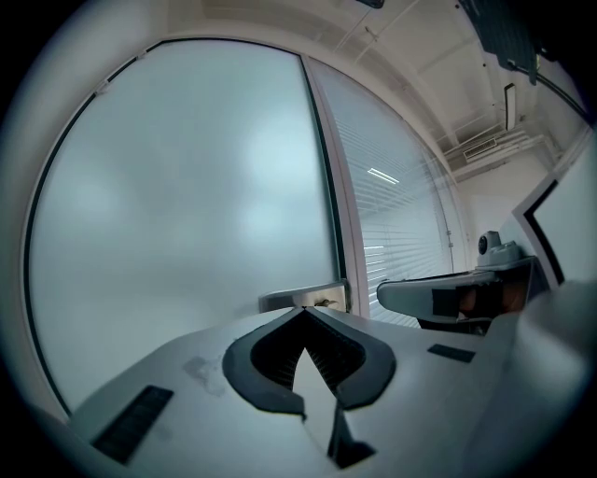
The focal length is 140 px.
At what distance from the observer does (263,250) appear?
0.247 meters

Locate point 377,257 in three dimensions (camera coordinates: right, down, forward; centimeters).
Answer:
(21.0, 5.4, 35.8)

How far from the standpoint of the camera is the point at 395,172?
518mm

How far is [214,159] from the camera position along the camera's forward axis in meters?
0.233

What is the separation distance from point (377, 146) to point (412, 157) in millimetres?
495

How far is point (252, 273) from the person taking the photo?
23.1 centimetres

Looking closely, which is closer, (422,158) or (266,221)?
(266,221)

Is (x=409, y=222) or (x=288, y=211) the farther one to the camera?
(x=409, y=222)

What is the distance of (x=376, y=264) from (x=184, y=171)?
1.608ft

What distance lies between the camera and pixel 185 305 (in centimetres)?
17.4

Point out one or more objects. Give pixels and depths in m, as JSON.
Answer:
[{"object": "handle plate", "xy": [303, 297], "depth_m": 0.249}]

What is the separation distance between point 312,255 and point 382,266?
0.229m

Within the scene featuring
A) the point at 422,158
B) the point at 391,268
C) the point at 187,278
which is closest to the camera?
the point at 187,278

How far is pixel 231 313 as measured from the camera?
204 mm

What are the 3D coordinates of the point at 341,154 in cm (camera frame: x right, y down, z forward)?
(11.4, -23.3, 35.3)

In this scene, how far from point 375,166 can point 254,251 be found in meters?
0.498

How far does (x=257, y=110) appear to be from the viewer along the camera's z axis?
0.970 feet

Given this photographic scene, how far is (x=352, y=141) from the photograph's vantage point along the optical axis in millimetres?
418
